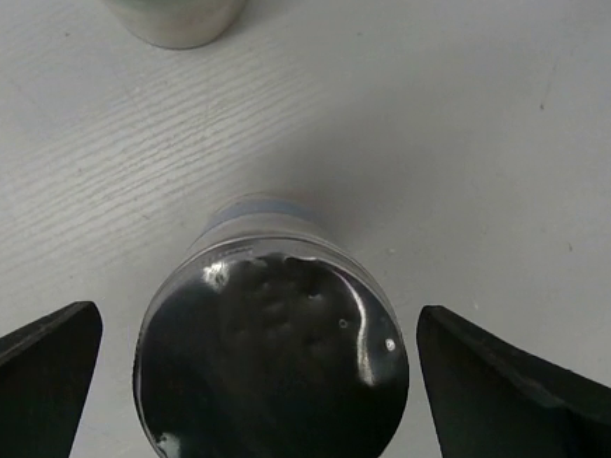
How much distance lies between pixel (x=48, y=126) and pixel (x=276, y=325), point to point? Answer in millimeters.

180 millimeters

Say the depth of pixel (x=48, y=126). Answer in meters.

0.236 meters

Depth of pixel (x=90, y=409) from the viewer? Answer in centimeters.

25.3 centimeters

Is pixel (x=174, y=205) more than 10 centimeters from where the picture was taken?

yes

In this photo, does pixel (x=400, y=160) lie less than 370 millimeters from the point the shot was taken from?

yes

